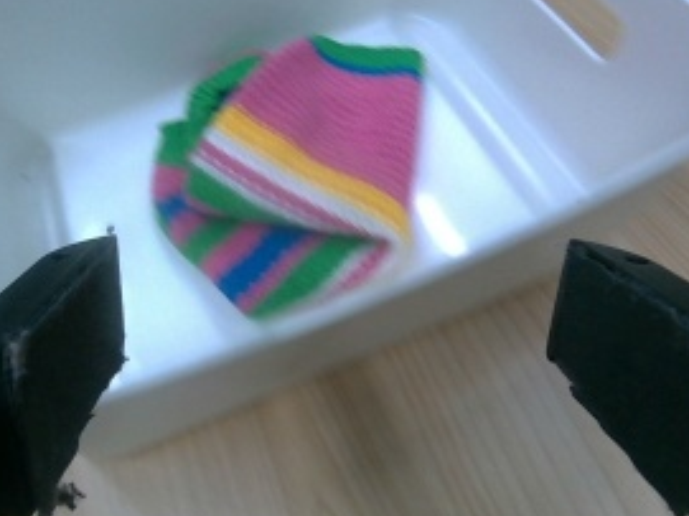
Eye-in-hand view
Estimate how far from the lens the spot at pixel (463, 451) is. Reply in plain English.
The depth is 22.0 cm.
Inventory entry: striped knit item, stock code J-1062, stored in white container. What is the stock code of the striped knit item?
The stock code is J-1062.
From where this photo was taken, how far away is the folded striped knit cloth at pixel (303, 174)? Reply in plain English.
I'd estimate 24.2 cm.
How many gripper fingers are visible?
Two fingers
At what distance from the camera does the spot at pixel (522, 270) appear? Reply in plain English.
That's 22.4 cm.
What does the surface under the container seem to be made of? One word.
Wood
Range to the white plastic bin at pixel (636, 130)? Reply in plain English.
The white plastic bin at pixel (636, 130) sits about 24.8 cm away.
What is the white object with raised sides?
It is a white bin or tray.
